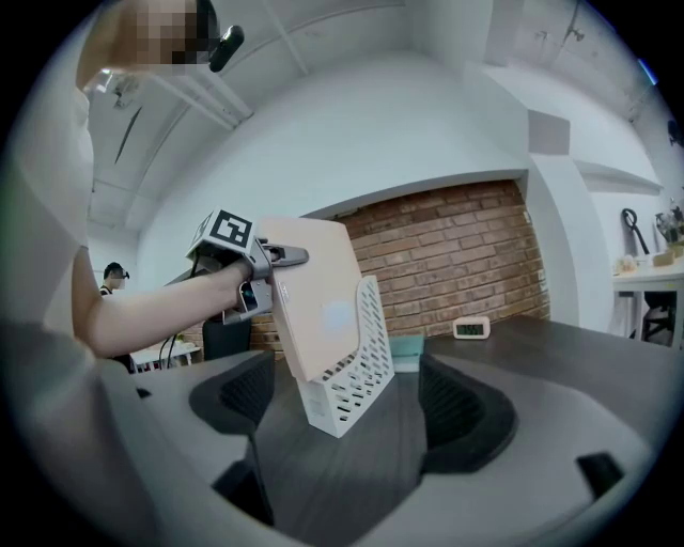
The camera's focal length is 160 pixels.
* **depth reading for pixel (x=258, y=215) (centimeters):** 80.2
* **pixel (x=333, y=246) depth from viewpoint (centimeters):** 38.7
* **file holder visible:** yes
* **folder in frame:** yes
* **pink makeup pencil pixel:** no pink makeup pencil visible
